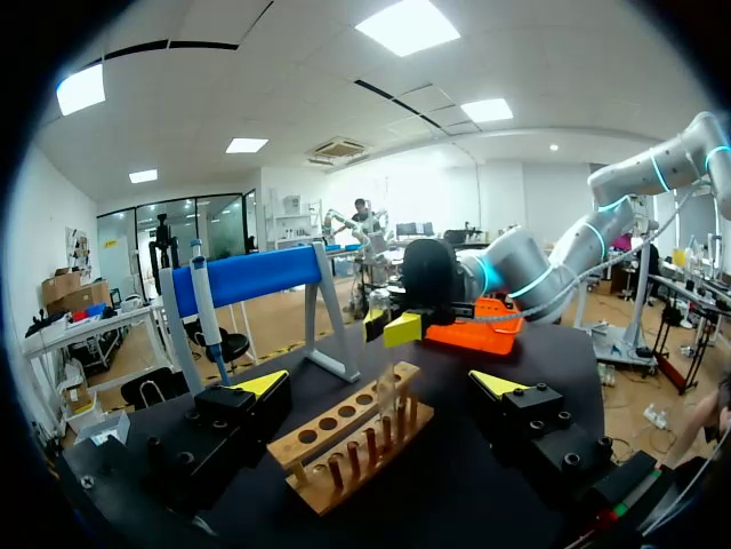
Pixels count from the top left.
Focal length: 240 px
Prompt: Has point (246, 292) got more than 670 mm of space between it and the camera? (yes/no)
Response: No

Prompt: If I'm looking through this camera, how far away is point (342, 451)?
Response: 271 mm

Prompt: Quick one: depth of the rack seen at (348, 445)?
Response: 225 mm

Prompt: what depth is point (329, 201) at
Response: 5433 mm

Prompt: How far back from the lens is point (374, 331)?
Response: 237 mm

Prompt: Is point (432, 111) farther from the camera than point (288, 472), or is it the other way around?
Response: Point (432, 111)

